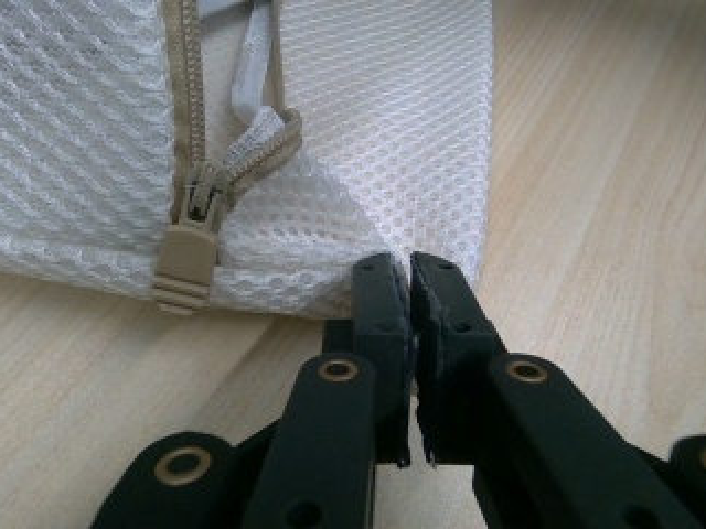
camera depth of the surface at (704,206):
6 in.
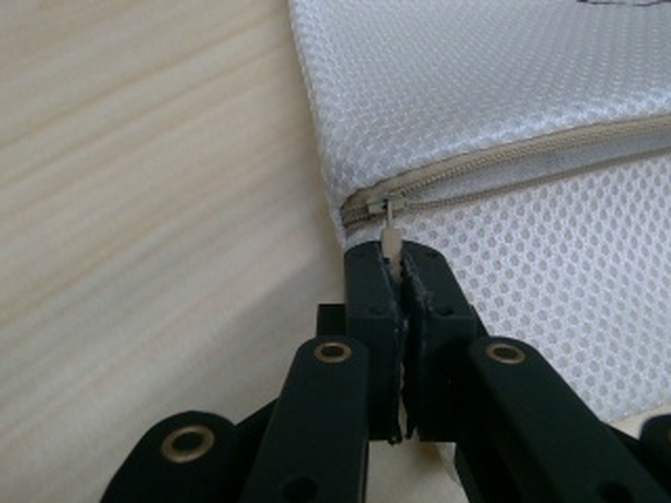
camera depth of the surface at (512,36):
6 in.
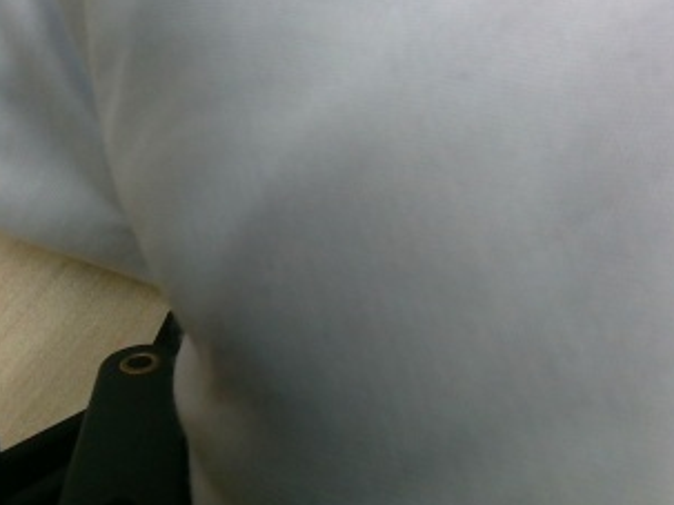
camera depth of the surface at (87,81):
3 in.
